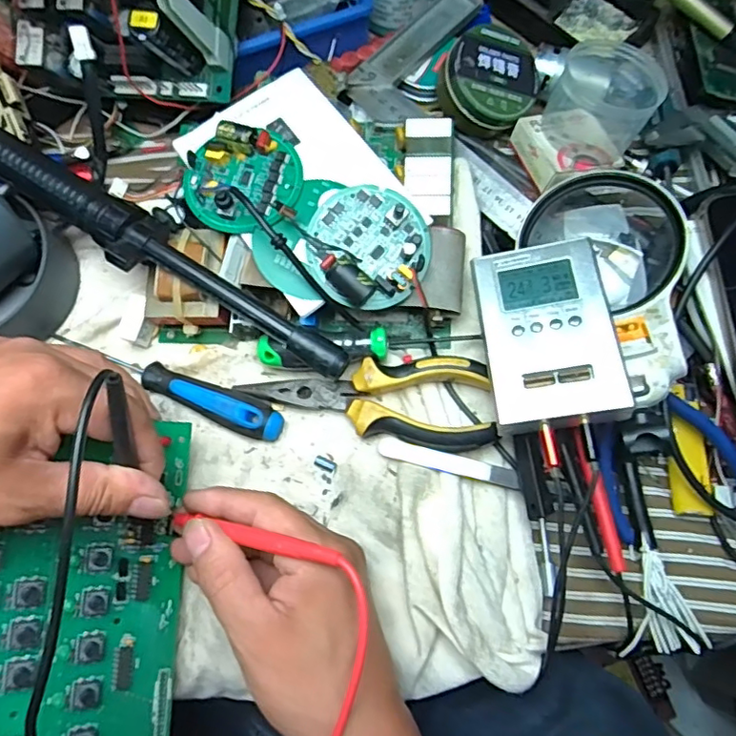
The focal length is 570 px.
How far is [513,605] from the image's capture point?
0.31 m

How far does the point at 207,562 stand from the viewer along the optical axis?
0.865ft

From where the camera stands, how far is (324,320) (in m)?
0.37

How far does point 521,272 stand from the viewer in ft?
1.06

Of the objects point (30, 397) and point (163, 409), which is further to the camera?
point (163, 409)

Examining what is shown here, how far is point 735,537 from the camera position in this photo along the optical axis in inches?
13.05

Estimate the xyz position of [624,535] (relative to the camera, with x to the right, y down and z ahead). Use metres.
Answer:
(0.143, 0.093, 0.315)

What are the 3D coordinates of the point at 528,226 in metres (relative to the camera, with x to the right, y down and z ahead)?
(0.104, -0.091, 0.365)

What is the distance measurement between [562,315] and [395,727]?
0.22 meters

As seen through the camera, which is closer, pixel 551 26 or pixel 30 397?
pixel 30 397

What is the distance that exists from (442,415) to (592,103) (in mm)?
251

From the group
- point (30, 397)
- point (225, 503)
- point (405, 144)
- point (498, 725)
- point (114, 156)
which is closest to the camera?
point (30, 397)

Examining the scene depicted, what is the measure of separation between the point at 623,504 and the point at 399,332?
0.556ft

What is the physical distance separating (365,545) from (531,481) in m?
0.10

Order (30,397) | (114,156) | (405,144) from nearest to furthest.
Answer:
1. (30,397)
2. (405,144)
3. (114,156)

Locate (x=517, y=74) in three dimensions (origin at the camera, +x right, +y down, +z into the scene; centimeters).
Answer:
(10.2, -20.1, 38.7)

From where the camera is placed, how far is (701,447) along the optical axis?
337 mm

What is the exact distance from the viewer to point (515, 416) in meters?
0.29

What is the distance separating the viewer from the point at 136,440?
255 millimetres

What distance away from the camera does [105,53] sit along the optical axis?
368 millimetres

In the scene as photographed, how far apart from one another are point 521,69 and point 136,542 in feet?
1.27

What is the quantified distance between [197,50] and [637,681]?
90.1cm

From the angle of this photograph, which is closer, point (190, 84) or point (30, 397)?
point (30, 397)
